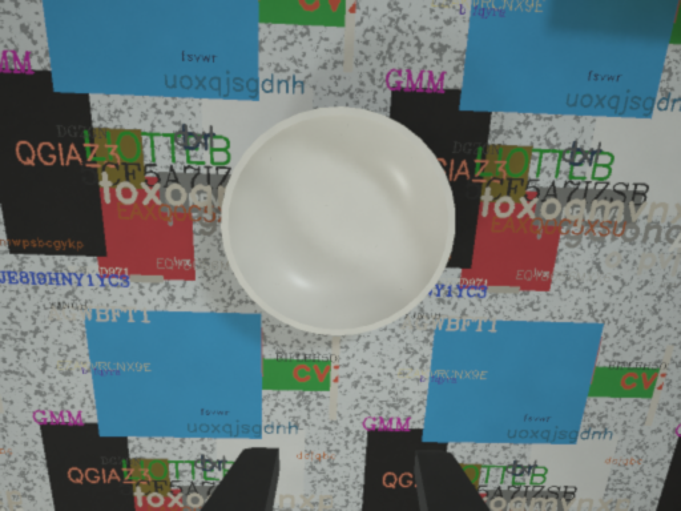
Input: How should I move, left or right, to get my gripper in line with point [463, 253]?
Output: Confirmed: right.
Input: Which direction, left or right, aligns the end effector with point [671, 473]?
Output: Right.
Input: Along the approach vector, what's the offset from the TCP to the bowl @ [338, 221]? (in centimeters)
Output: 13.7 cm ahead.
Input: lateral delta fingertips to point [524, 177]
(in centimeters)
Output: 8.3 cm to the right.
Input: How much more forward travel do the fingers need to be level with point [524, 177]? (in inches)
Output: Looks like 5.7 in.
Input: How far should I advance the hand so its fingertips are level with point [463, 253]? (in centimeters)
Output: Point [463, 253] is 14.3 cm ahead.
